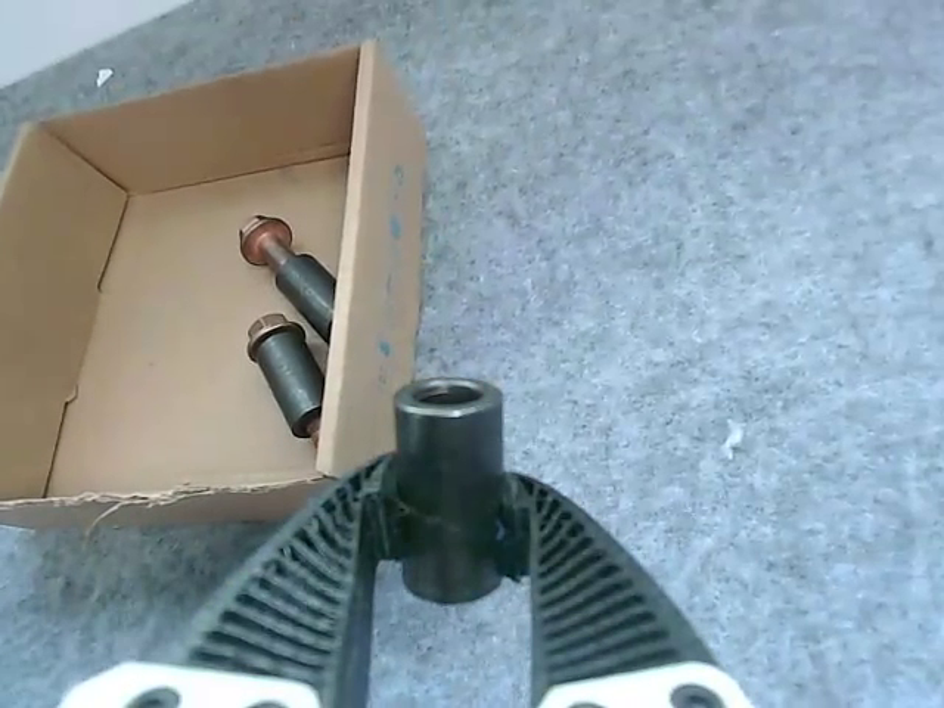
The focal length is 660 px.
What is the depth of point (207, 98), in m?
0.251
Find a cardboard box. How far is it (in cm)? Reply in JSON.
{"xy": [139, 416], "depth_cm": 25.4}
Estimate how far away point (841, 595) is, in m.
0.170
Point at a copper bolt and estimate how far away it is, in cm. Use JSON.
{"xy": [267, 235], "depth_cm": 25.3}
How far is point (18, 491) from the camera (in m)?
0.241
